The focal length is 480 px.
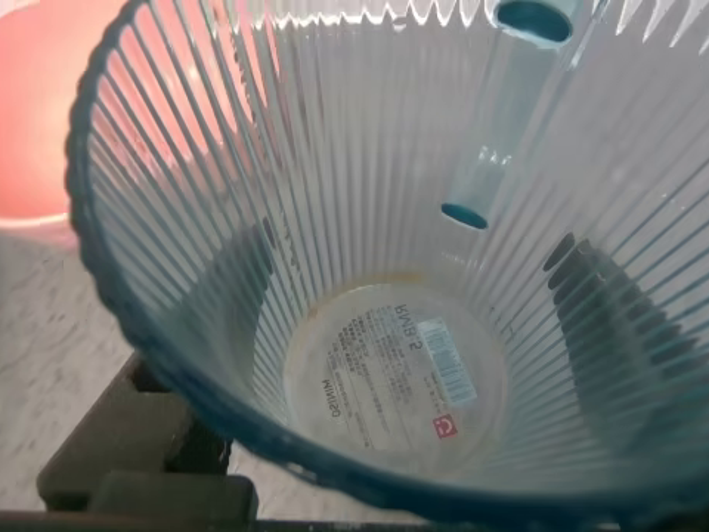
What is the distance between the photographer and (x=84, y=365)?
0.25 m

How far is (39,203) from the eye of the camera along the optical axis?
0.27m

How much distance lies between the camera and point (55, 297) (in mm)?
265

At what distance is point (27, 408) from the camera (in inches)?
9.44

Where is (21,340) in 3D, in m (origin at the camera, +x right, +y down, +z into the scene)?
(-0.176, 0.039, 0.255)

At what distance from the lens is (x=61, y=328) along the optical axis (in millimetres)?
257

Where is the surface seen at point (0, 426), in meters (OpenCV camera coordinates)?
(-0.173, 0.079, 0.236)

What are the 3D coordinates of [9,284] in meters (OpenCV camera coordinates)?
(-0.192, 0.010, 0.269)

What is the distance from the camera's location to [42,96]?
0.878 ft

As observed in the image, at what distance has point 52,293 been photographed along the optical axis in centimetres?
26.6

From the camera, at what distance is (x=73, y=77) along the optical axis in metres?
0.27

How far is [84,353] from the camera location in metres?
0.25
